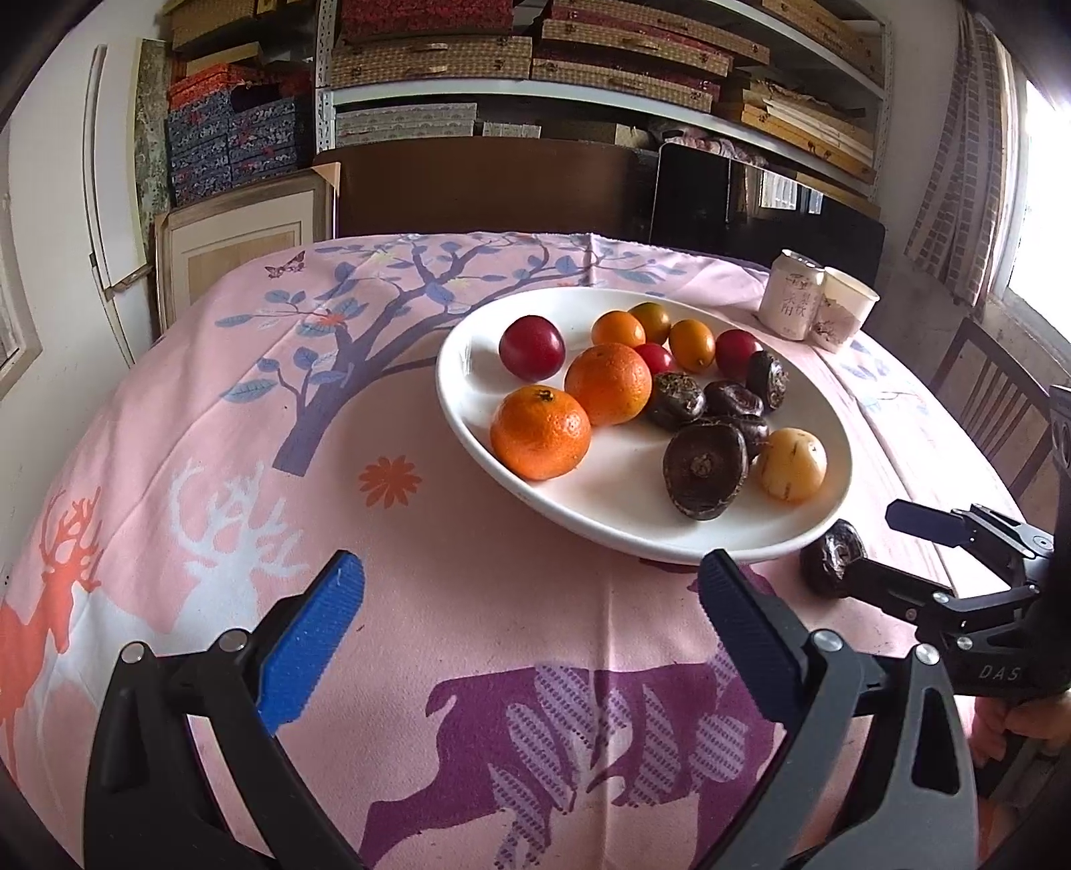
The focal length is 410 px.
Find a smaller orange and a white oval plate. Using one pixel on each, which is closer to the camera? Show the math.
Smaller orange: at (615, 327), depth ≈ 26.4 cm
White oval plate: at (611, 500), depth ≈ 18.8 cm
Compare the depths: 18.8 < 26.4
Closer to the camera: white oval plate
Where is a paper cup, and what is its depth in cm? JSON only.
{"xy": [845, 303], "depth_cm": 32.6}
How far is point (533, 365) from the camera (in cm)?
23.5
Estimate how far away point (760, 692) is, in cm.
6.7
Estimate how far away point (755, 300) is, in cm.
44.8
